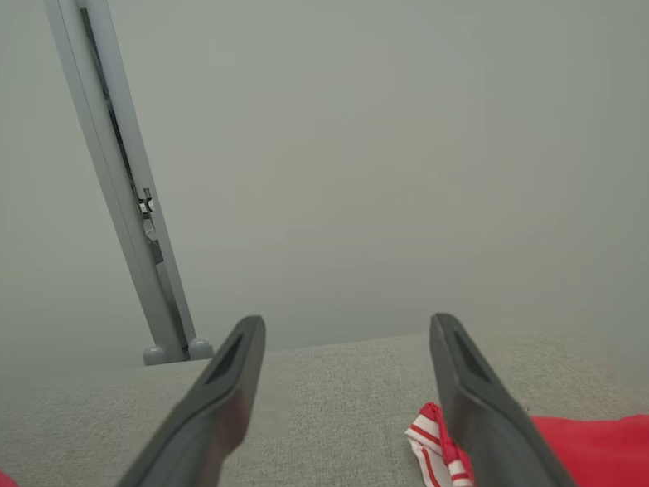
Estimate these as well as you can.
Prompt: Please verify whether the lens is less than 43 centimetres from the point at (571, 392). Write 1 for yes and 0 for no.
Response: 1

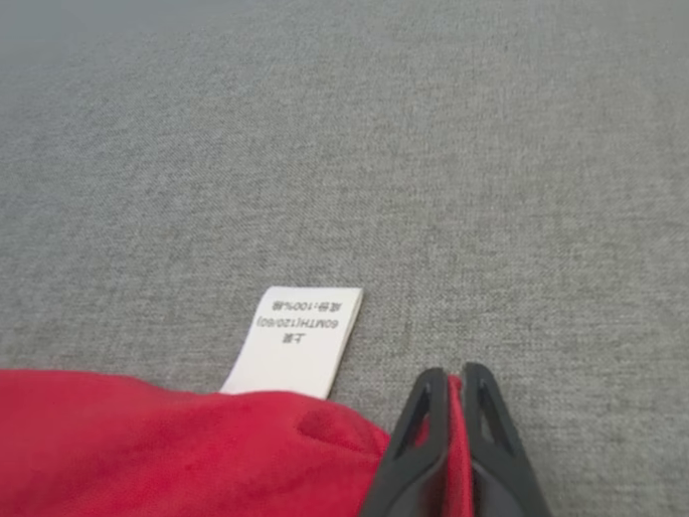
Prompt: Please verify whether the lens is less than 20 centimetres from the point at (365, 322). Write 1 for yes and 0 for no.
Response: 1

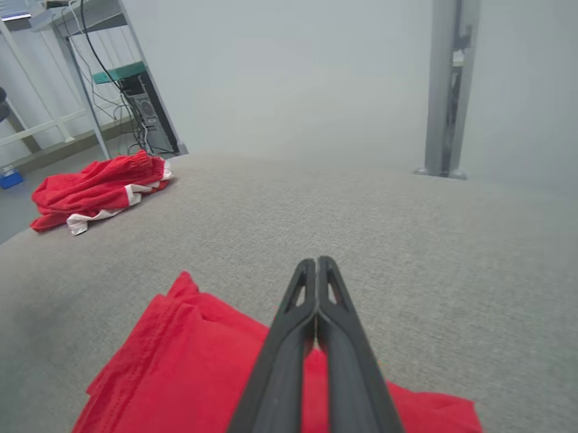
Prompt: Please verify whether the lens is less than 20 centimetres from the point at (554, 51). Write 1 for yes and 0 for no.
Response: 0

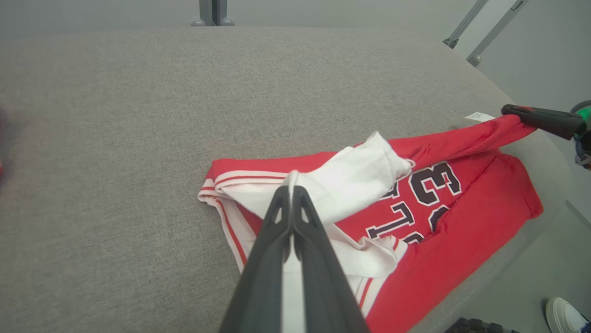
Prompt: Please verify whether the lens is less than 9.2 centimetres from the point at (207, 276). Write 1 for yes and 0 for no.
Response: 0

